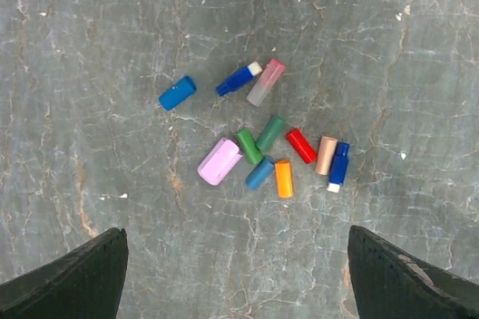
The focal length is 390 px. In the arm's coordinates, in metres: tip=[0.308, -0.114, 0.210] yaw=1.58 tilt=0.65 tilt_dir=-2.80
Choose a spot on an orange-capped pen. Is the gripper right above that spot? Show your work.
Orange-capped pen: pixel (281, 165)
Where the gripper would land: (293, 146)
Offset right in the picture ≈ -0.009 m
Offset up in the picture ≈ -0.016 m
Picture right, in the arm's axes = (cos(yaw), sin(yaw)) = (cos(1.58), sin(1.58)) = (-0.009, 1.000)
Picture up, in the arm's axes = (-sin(yaw), cos(yaw)) = (-1.000, -0.009)
Move = offset right × picture right + offset up × picture up = -0.009 × (-0.009, 1.000) + (-0.016) × (-1.000, -0.009) = (0.016, -0.009) m
New position = tip + move = (0.308, -0.114) + (0.016, -0.009) = (0.324, -0.123) m
Distance to move = √(0.016² + (-0.009)²) = 0.018 m
Lined up (within 0.02 m)? 0.018 < 0.02, so yes
